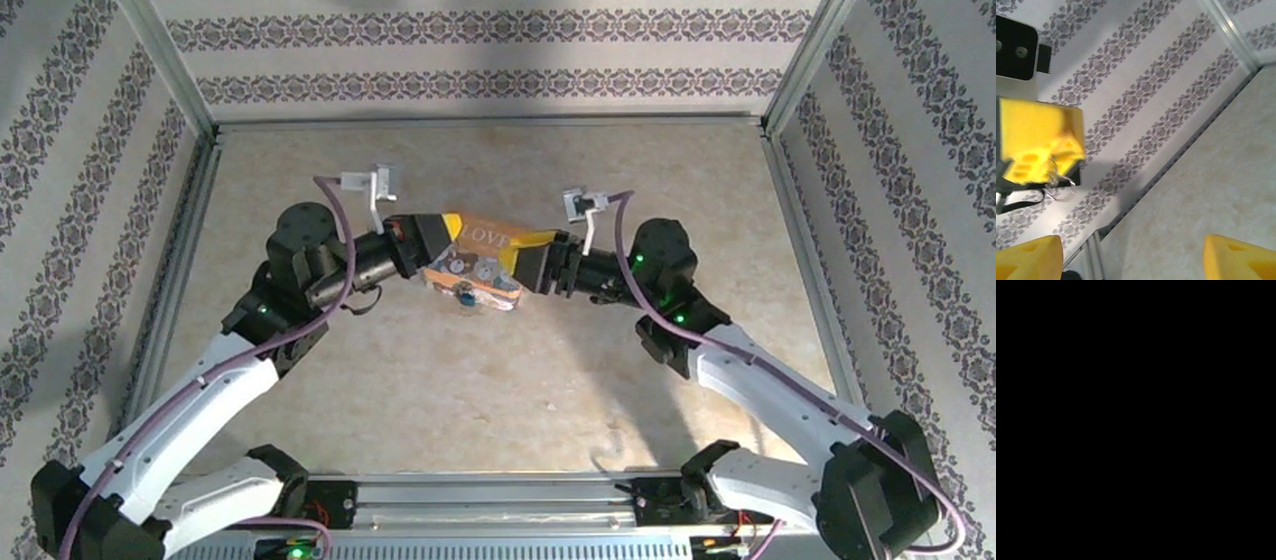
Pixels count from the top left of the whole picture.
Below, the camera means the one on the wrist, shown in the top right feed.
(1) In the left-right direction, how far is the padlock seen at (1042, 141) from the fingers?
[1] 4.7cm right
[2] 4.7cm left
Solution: 2
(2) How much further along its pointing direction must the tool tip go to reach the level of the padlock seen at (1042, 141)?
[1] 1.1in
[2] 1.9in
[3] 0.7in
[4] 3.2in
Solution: 2
